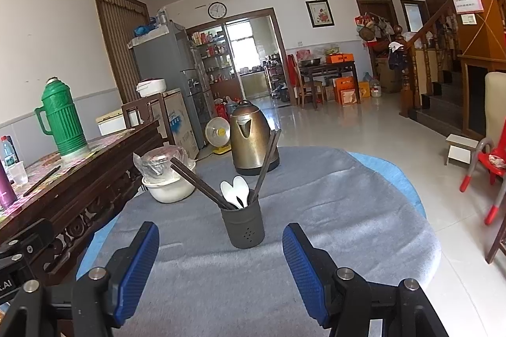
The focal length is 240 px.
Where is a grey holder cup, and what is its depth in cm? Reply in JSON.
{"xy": [244, 224], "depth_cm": 44.3}
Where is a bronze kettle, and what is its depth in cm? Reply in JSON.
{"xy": [250, 130], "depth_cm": 72.9}
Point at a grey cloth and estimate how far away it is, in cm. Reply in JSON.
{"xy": [222, 321], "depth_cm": 31.6}
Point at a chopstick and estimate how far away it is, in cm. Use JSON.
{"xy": [176, 163], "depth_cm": 44.9}
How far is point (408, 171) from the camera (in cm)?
144.6
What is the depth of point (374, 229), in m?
0.39
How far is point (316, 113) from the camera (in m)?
3.58
